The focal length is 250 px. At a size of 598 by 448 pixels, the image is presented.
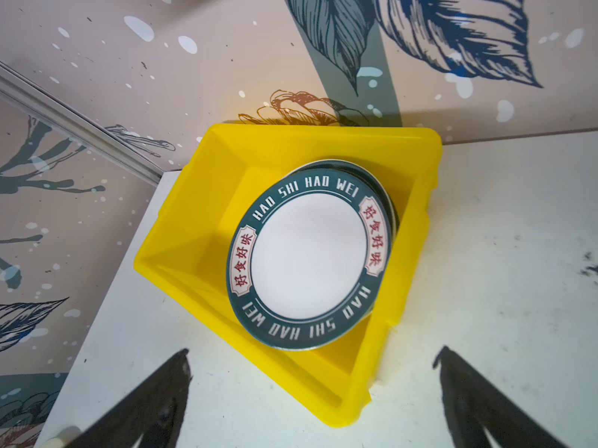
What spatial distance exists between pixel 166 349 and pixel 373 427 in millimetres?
338

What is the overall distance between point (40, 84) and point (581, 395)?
0.85 m

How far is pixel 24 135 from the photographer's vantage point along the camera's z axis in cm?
51.9

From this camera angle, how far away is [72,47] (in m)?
0.39

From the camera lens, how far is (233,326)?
0.26 metres

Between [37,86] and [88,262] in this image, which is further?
[88,262]

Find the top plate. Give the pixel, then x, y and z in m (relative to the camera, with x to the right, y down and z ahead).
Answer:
[310,260], at (0.013, 0.035, 0.267)

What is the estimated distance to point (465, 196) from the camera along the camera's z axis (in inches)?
10.95

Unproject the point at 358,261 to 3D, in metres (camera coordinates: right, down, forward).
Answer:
(0.059, 0.034, 0.241)

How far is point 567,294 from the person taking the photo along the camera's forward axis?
0.21 metres

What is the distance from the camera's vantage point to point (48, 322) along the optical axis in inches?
22.06

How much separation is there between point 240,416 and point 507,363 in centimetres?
29.5

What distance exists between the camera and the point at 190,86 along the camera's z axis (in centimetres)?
39.6

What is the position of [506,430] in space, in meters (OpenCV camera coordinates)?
(0.052, 0.048, 0.059)

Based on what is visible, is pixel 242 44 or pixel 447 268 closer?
pixel 447 268

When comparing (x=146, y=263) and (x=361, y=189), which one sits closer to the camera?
(x=361, y=189)

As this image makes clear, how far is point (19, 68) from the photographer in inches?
18.56

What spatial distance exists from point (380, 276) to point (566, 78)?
0.26m
